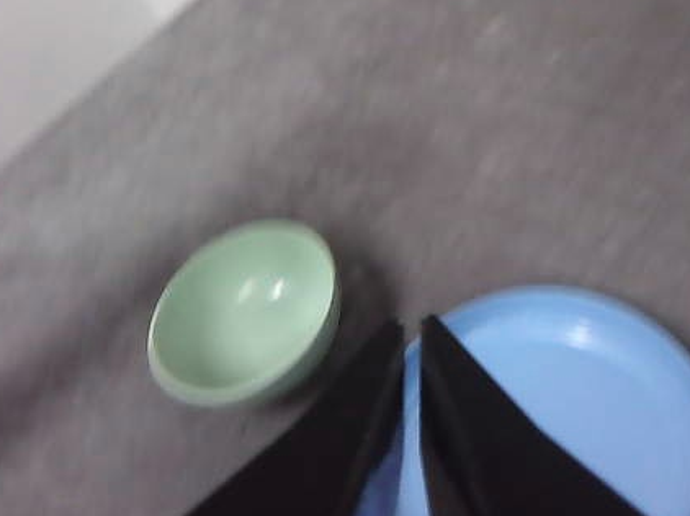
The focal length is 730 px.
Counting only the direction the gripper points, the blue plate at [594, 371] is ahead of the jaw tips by 26.9 cm.
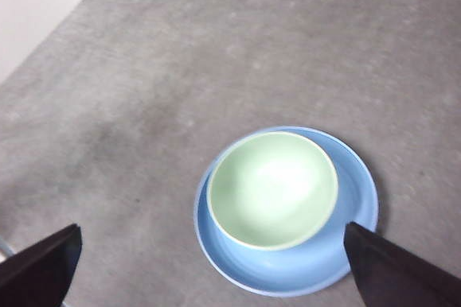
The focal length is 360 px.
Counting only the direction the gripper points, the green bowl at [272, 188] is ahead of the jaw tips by 28.3 cm.
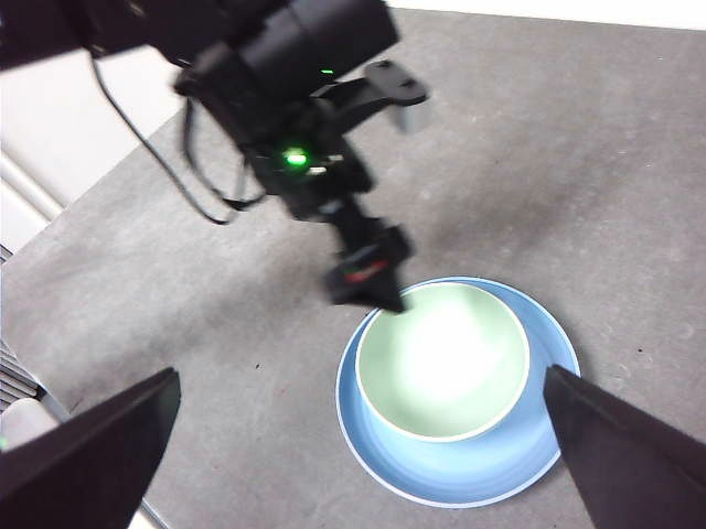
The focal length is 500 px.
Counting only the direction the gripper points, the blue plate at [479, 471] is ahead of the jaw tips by 19.6 cm.
